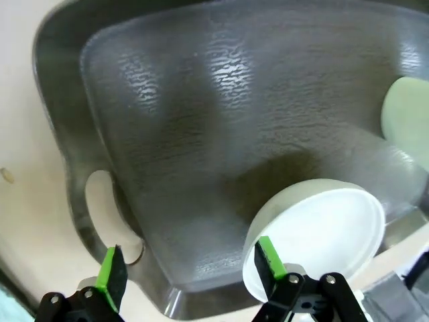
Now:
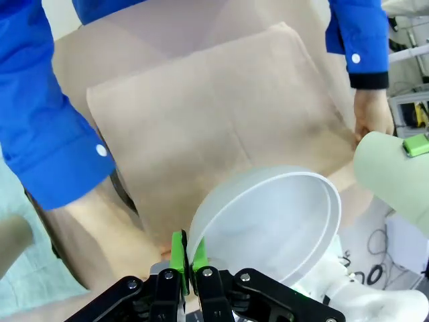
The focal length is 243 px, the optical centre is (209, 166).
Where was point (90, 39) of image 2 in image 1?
out of view
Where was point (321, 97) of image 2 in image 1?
out of view
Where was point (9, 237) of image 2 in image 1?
out of view
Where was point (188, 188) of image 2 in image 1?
[238, 240]
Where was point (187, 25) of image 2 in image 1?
out of view
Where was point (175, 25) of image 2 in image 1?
out of view
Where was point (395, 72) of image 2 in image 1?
out of view
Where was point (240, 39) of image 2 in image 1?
out of view
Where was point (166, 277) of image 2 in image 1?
on the gripper
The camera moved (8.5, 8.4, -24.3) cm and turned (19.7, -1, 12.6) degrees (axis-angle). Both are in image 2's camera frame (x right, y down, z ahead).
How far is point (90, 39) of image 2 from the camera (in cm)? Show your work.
In image 1: out of view, so can't triangulate
Depth by eye ≈ 36.2 cm
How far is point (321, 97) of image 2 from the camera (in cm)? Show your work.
In image 1: out of view, so can't triangulate
Depth by eye ≈ 45.7 cm
